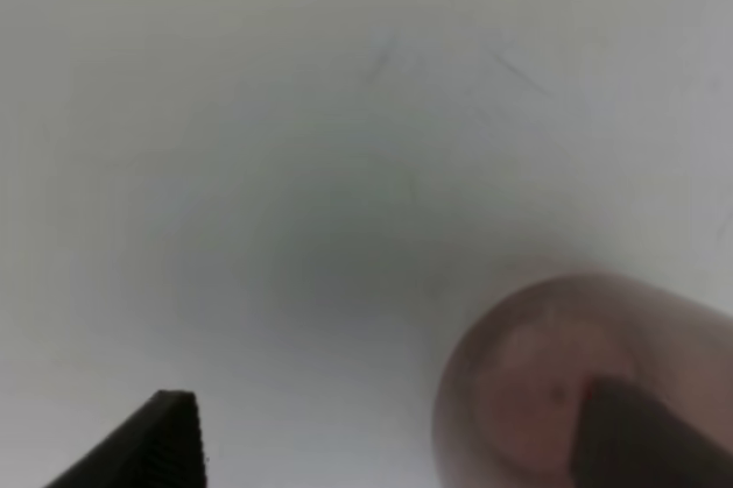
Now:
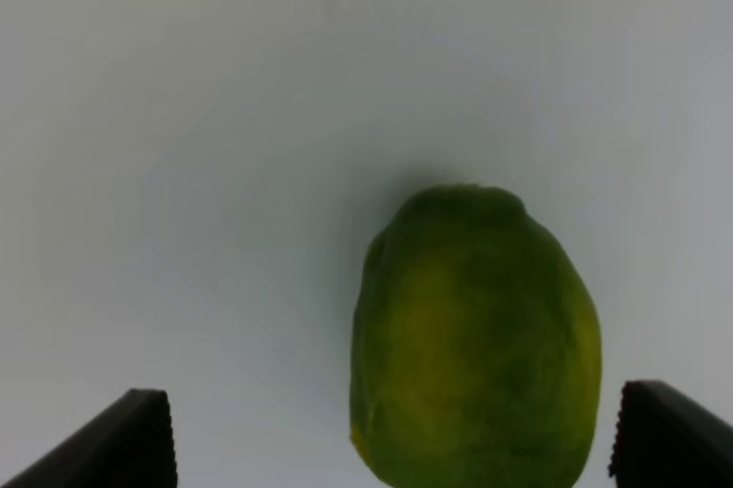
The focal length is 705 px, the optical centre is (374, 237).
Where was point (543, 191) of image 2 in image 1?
out of view
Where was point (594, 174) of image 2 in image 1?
out of view
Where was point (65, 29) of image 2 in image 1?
out of view
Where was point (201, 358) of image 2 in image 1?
out of view
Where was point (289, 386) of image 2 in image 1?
out of view
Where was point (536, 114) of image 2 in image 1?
out of view
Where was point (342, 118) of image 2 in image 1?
out of view
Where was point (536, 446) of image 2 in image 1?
out of view
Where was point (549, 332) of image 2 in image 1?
out of view
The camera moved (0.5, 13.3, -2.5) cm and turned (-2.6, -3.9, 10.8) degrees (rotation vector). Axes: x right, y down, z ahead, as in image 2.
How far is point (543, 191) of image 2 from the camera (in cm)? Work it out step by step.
Match in image 1: out of view, so can't triangulate
Depth by eye ≈ 20.6 cm
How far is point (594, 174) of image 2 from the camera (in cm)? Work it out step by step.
Match in image 1: out of view, so can't triangulate
Depth by eye ≈ 20.6 cm
